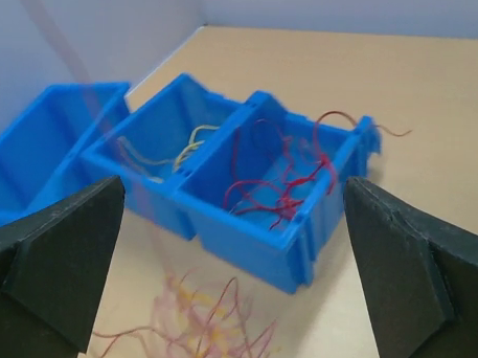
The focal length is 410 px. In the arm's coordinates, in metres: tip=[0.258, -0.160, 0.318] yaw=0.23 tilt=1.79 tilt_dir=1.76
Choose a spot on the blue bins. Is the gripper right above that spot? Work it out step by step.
Blue bins: at (256, 248)
Spot straight below the gripper: below the image
Offset right in the image: about -0.032 m
Offset up in the image: about 0.145 m
Image right, in the arm's axes = (cos(yaw), sin(yaw)) = (cos(0.23), sin(0.23)) = (0.974, 0.228)
Image up, in the arm's axes = (-sin(yaw), cos(yaw)) = (-0.228, 0.974)
Move = offset right * image right + offset up * image up = -0.032 * (0.974, 0.228) + 0.145 * (-0.228, 0.974) = (-0.064, 0.134) m
Target = tip + move = (0.258, -0.160) + (-0.064, 0.134) = (0.194, -0.026) m
Distance to move = sqrt((-0.064)^2 + 0.134^2) = 0.148 m
Lined up (within 0.02 m)? 0.148 >= 0.02, so no
